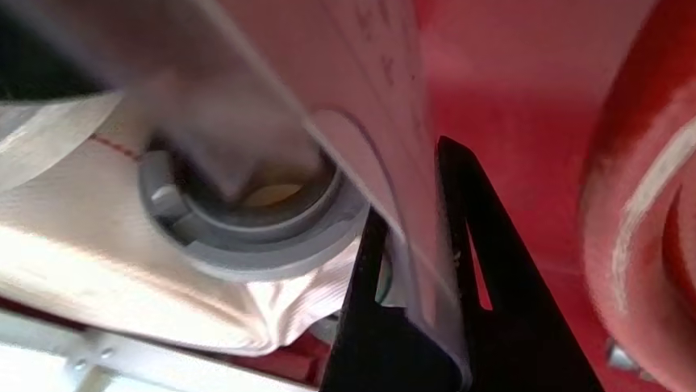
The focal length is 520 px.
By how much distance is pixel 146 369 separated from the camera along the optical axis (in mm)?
448

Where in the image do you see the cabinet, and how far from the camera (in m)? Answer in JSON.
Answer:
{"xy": [511, 37], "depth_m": 0.191}

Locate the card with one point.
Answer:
(358,20)

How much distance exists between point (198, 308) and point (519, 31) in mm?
217

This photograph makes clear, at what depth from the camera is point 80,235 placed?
23.5cm

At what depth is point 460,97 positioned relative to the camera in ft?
0.749

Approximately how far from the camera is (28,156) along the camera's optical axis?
0.153 meters

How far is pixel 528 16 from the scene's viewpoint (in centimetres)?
18.0

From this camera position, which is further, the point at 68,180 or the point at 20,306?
the point at 20,306

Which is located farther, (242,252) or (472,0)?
(242,252)

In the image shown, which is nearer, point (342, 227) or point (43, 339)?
point (342, 227)

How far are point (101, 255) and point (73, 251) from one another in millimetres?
11

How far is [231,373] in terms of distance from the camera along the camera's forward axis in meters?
0.433

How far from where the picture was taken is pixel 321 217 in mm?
235

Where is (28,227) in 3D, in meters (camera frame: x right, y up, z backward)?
(-0.129, -0.013, -0.224)

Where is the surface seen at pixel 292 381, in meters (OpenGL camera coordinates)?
(-0.043, -0.147, -0.432)

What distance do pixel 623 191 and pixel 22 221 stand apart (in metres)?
0.222

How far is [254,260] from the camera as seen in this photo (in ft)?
0.763

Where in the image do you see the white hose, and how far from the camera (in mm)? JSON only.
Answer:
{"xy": [28, 198], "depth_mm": 223}

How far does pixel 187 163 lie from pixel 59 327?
0.896 feet
